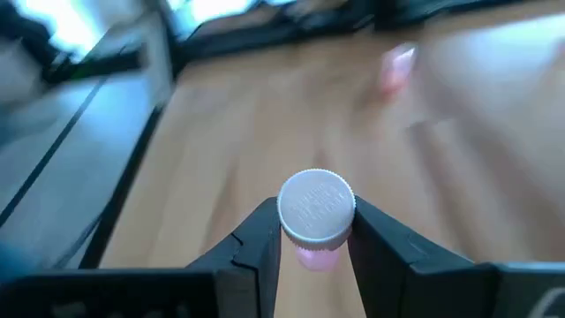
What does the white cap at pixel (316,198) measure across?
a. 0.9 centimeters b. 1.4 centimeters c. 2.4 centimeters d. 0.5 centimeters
c.
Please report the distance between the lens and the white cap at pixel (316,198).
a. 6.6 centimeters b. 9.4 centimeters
b.
